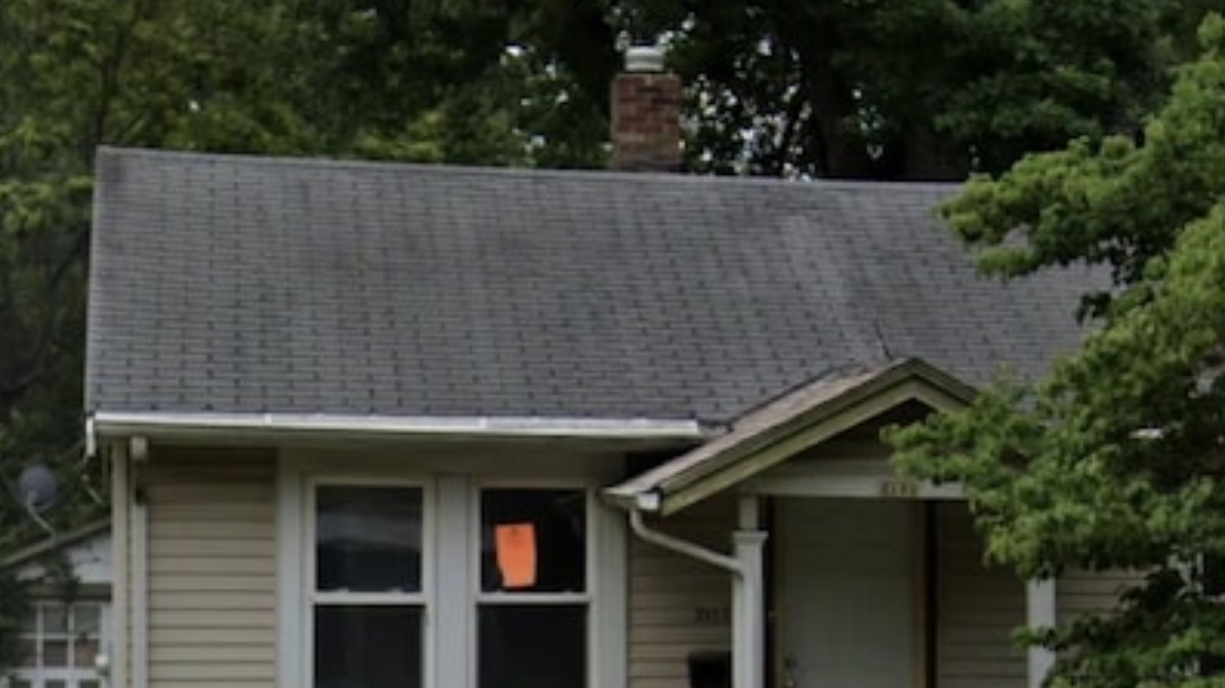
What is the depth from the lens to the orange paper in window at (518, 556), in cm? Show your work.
Edges: (514, 522), (517, 590)
Real size parallel to the image plane ≈ 38.2 cm
Size in pixels = √((517 − 514)² + (590 − 522)²) = 68 px
Focal length ≈ 2090 px
Distance from the camera = focal length × real size / size in pixels = 2090 × 38.2 / 68 = 1174.1 cm
